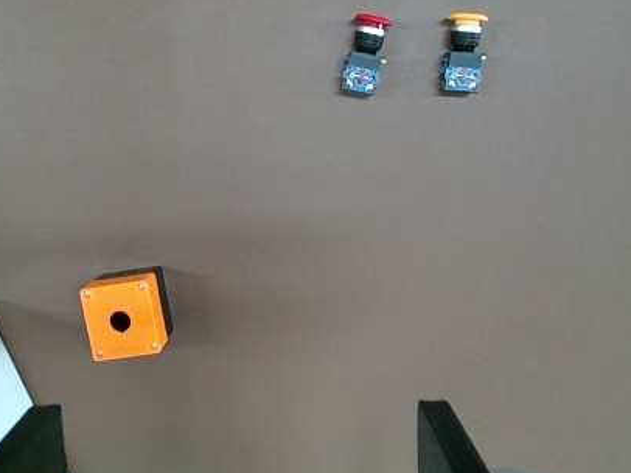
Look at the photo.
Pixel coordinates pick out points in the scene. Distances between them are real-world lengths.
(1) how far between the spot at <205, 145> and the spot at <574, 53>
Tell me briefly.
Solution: roughly 39.5 cm
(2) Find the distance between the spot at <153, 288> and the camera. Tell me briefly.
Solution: Approximately 61.5 cm.
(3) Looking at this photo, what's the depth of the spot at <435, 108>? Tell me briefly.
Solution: Estimated at 63.0 cm.
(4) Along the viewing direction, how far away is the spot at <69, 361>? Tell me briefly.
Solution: Around 68.1 cm.
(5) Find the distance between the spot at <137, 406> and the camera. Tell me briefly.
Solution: About 69.3 cm.
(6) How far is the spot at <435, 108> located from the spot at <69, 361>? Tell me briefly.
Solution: Close to 49.5 cm.
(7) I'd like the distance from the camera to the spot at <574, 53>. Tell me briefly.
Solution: The spot at <574, 53> sits about 62.1 cm away.
